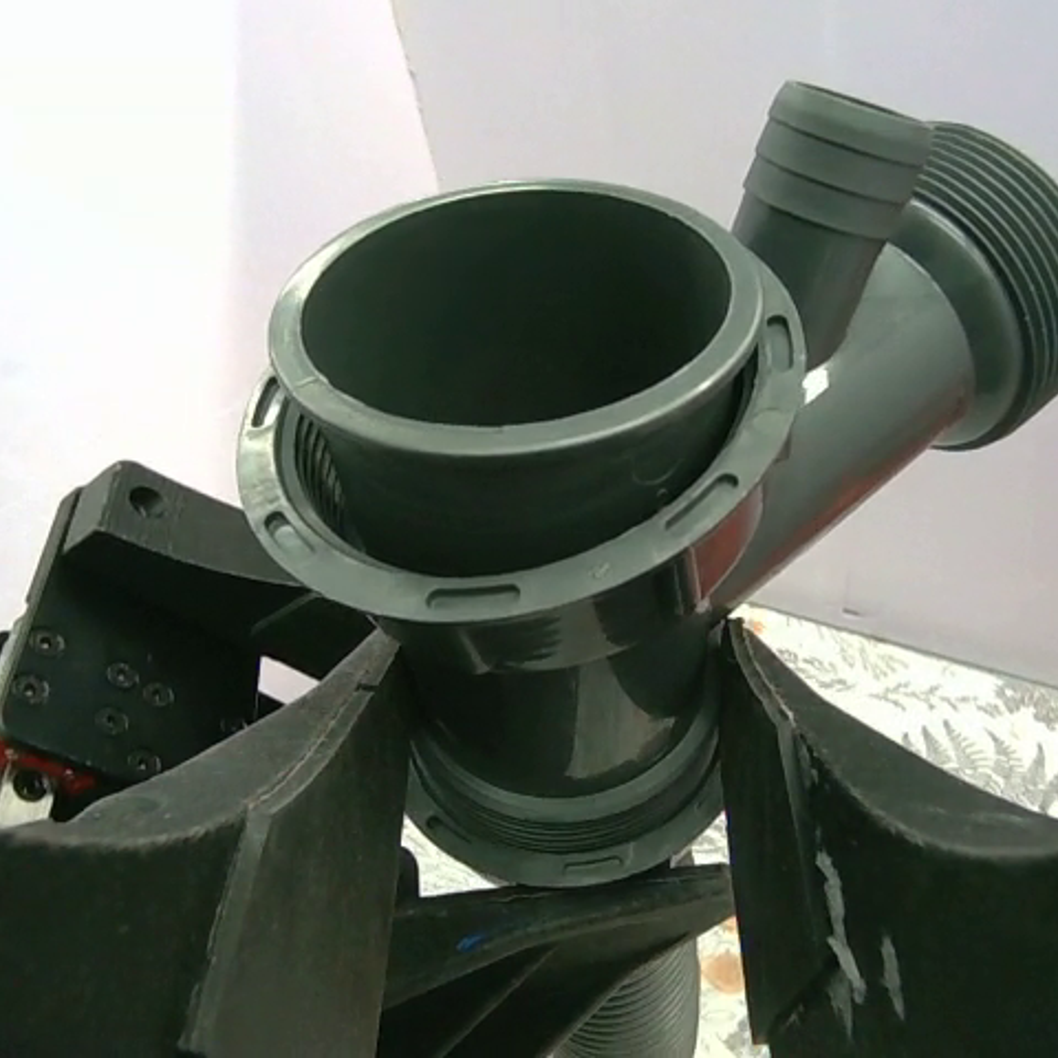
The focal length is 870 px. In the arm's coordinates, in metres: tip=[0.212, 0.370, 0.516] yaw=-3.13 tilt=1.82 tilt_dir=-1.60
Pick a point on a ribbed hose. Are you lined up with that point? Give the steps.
Ribbed hose: at (649, 1019)
Spot straight below the gripper: (648, 956)
Offset right in the picture ≈ -0.002 m
Offset up in the picture ≈ -0.007 m
Picture right, in the arm's axes = (cos(yaw), sin(yaw)) = (cos(-3.13), sin(-3.13)) = (-1.000, -0.012)
Picture up, in the arm's axes = (-sin(yaw), cos(yaw)) = (0.012, -1.000)
Move = offset right * picture right + offset up * picture up = -0.002 * (-1.000, -0.012) + (-0.007) * (0.012, -1.000) = (0.002, 0.007) m
Goal = tip + move = (0.212, 0.370) + (0.002, 0.007) = (0.214, 0.377) m
Distance to move = sqrt(0.002^2 + 0.007^2) = 0.007 m
Lined up (within 0.02 m)? 0.007 < 0.02, so yes
